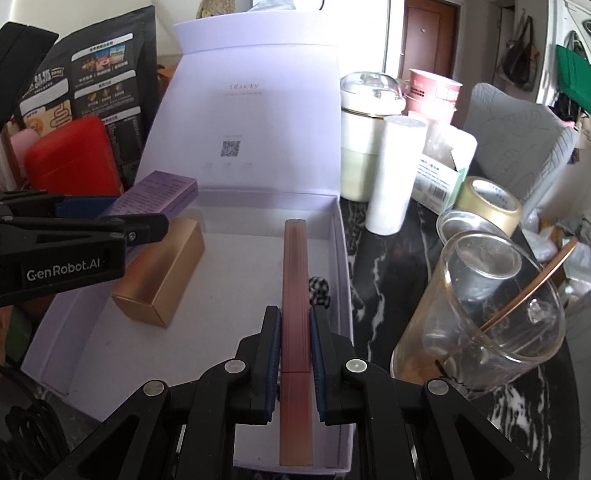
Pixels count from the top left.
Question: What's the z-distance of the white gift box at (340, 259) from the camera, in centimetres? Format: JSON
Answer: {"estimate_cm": 20.1}

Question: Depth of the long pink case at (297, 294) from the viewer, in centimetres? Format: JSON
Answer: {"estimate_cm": 12.6}

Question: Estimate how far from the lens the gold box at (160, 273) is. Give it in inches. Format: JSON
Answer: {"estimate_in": 7.7}

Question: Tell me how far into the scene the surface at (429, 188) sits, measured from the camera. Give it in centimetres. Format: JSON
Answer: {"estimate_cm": 32.7}

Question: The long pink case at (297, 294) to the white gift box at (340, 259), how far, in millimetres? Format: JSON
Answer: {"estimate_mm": 84}

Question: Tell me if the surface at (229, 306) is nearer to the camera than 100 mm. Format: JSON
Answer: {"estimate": false}

